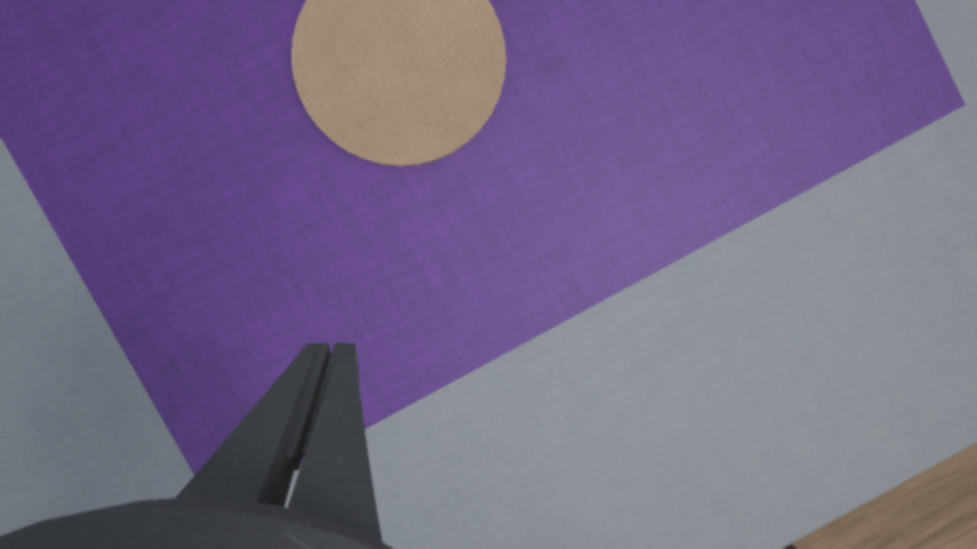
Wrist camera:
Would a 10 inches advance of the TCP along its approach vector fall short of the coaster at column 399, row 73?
no
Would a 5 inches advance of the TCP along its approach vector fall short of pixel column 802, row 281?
yes
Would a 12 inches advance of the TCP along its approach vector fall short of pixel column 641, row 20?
no
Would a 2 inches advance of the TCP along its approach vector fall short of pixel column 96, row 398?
yes
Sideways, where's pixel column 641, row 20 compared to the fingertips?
3.8 inches right
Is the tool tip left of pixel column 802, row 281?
yes
